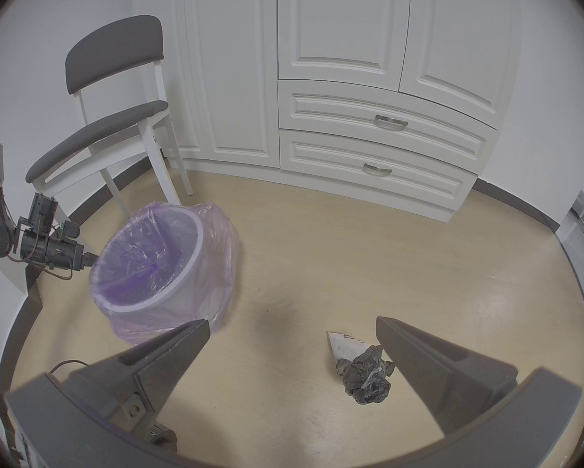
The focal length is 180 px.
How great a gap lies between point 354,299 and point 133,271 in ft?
1.731

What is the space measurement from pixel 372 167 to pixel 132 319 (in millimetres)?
782

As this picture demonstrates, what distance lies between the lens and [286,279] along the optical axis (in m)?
0.497

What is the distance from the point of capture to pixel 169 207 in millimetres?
321

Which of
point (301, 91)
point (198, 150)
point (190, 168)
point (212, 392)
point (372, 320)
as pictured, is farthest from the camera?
point (190, 168)

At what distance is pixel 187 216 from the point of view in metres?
0.314

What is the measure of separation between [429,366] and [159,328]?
0.320 metres

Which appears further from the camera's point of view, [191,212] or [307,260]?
[307,260]

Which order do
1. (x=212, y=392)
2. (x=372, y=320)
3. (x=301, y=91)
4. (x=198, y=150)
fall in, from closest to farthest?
(x=212, y=392) < (x=372, y=320) < (x=301, y=91) < (x=198, y=150)

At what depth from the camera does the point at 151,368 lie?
42mm

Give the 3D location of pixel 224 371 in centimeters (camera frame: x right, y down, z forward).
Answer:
(-14.8, 30.5, 32.6)

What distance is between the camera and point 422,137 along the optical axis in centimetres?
47.7

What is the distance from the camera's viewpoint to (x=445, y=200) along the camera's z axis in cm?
58.9

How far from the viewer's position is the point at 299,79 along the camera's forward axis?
486 millimetres

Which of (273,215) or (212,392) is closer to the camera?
(212,392)

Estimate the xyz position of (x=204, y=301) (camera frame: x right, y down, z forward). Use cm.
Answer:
(-14.5, 11.2, 27.1)

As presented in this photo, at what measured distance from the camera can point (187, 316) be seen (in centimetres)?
24.1

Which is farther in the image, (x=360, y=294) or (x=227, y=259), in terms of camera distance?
(x=360, y=294)

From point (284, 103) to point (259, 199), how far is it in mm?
392

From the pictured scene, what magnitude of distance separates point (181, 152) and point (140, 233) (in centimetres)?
78.8

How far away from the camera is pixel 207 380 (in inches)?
12.14

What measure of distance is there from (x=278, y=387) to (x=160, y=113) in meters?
0.740

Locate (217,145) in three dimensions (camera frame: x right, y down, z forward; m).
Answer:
(-0.360, -0.427, 0.778)
